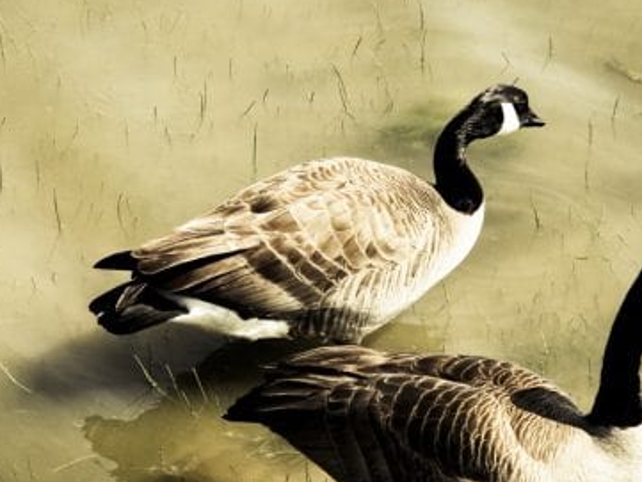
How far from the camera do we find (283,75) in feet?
32.5

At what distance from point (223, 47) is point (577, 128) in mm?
2283

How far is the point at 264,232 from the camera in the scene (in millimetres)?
7482

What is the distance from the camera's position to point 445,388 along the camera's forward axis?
6.46 m

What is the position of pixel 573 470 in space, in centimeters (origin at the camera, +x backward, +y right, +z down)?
(-628, 100, 91)

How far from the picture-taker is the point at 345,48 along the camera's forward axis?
10167mm

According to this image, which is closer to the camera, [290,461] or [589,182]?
[290,461]

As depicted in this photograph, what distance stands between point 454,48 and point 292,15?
3.57ft

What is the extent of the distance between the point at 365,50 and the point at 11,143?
7.74 feet

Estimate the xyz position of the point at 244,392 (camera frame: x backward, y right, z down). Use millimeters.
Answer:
(-7825, -376, 744)

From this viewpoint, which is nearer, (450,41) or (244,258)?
(244,258)

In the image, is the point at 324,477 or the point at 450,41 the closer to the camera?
the point at 324,477

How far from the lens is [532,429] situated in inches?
248

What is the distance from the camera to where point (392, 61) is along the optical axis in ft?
33.2

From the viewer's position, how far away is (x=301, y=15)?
10.5 metres

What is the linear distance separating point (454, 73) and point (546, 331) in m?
2.39

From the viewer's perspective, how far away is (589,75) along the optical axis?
10.1 metres

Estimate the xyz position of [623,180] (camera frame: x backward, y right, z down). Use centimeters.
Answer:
(-929, 176, -35)

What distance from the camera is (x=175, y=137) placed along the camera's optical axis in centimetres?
936

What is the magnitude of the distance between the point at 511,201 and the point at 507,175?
0.82 ft

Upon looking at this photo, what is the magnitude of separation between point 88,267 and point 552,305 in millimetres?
2460
